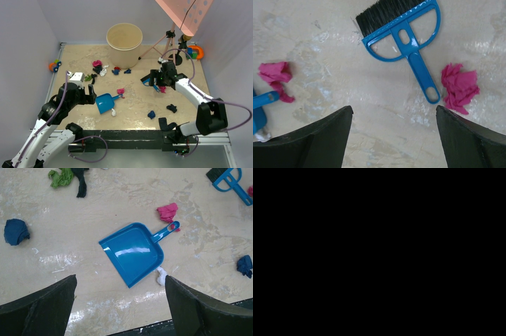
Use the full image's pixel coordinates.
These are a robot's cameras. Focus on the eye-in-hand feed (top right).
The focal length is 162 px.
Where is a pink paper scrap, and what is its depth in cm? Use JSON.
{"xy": [459, 87], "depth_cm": 18.7}
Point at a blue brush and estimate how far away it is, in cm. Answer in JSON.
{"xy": [407, 43], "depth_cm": 21.6}
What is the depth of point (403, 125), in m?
0.247
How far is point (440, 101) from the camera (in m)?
0.224
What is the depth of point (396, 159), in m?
0.265
